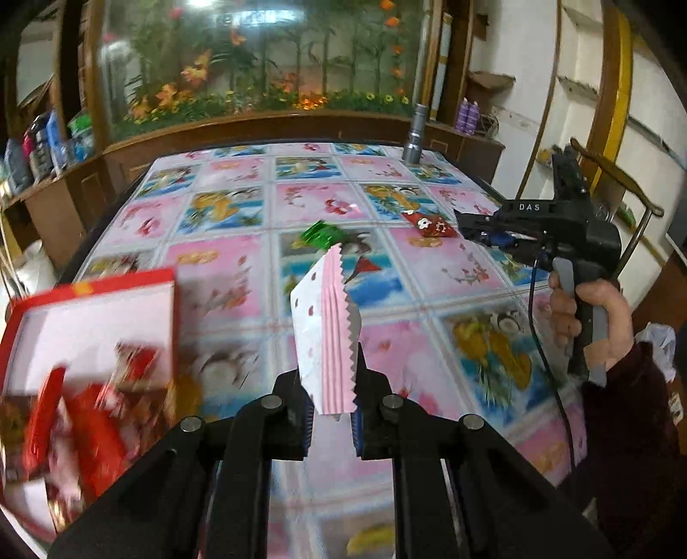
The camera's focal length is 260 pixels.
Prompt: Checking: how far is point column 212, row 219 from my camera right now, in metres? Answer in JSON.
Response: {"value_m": 0.340}

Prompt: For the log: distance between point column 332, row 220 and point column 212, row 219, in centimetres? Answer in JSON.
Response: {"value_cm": 17.0}

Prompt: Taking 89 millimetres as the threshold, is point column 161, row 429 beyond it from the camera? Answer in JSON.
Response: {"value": true}

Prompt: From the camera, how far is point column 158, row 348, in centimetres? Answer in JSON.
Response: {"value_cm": 18.8}

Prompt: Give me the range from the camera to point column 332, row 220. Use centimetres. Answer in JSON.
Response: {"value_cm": 35.5}

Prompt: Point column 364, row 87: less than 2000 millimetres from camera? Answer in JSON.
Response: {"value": true}

